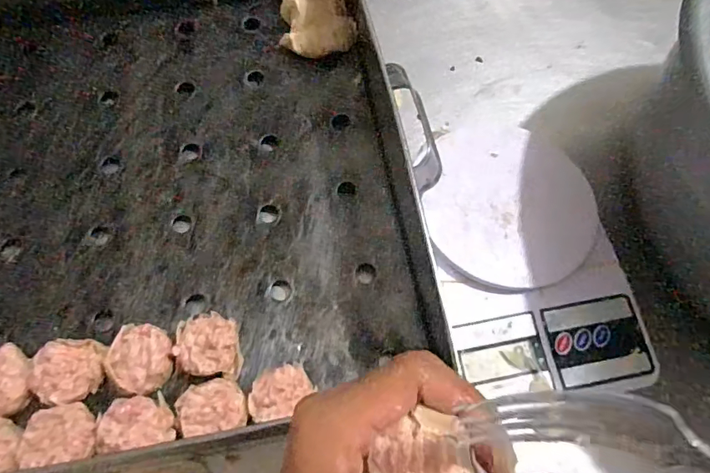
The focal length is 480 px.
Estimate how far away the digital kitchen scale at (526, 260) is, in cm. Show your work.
Opposite edges: (502, 125), (565, 388)
True size ≈ 20.4 cm
Size in the image = √((565 − 502)² + (388 − 125)²) = 270 px
Distance from the camera = focal length × true size ÷ size in the image = 480 × 20.4 ÷ 270 = 36.3 cm
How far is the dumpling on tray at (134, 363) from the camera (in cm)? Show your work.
Opposite edges: (139, 324), (139, 395)
True size ≈ 4.7 cm
Size in the image = 395 − 324 = 71 px
Distance from the camera = focal length × true size ÷ size in the image = 480 × 4.7 ÷ 71 = 31.8 cm
